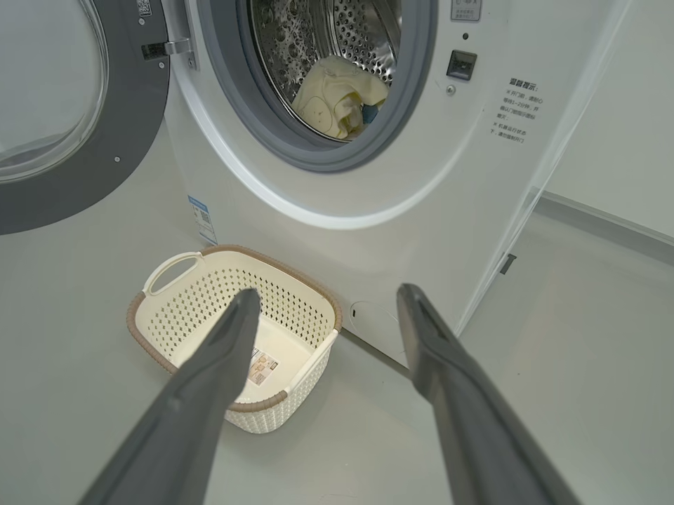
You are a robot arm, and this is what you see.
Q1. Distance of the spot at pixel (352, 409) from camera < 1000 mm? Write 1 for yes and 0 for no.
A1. 1

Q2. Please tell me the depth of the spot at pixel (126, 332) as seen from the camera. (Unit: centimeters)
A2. Estimated at 63.7 cm.

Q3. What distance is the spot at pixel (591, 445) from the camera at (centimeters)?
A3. It's roughly 53.6 cm from the lens.

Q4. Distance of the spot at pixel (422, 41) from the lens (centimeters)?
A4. It's roughly 31.1 cm from the lens.

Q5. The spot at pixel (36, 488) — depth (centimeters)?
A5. 44.4 cm, roughly.

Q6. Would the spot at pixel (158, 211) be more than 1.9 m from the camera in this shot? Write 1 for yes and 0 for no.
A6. 0

